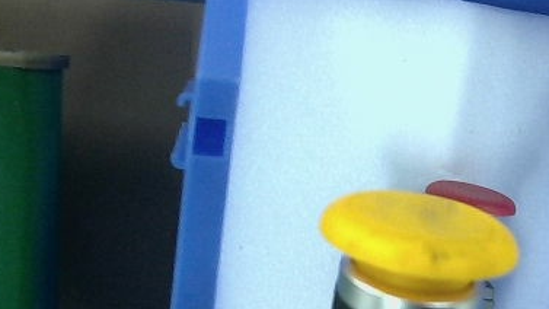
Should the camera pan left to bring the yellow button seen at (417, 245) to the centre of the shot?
no
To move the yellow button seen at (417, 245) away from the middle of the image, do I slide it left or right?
right
